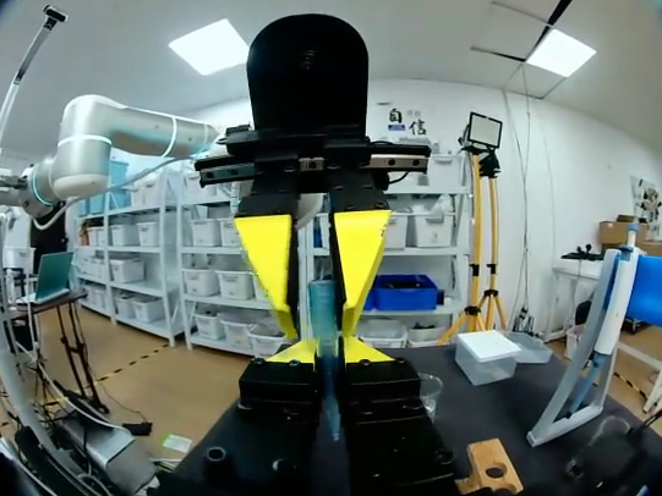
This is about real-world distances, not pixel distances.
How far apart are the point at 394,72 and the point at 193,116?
2360 mm

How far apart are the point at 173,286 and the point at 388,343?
2182mm

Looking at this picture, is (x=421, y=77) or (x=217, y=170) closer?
(x=217, y=170)

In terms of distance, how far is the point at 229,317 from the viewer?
6.720ft

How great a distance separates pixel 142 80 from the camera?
5.495ft

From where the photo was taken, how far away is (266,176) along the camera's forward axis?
0.121 metres

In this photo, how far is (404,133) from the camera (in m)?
2.162

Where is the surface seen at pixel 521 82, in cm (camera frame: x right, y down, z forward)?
(198.4, -170.4, 169.7)

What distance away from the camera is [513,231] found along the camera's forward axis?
2009 mm

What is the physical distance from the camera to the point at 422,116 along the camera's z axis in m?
2.123

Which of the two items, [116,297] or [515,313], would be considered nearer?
[515,313]

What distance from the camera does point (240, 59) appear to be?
1.719 meters

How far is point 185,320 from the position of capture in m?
2.053

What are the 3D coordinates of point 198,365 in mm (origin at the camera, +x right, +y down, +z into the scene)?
(-1073, 967, 1748)

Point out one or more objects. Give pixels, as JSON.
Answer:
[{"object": "tube", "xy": [321, 306]}]

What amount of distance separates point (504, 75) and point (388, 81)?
48.84 inches

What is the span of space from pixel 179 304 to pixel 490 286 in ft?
9.415
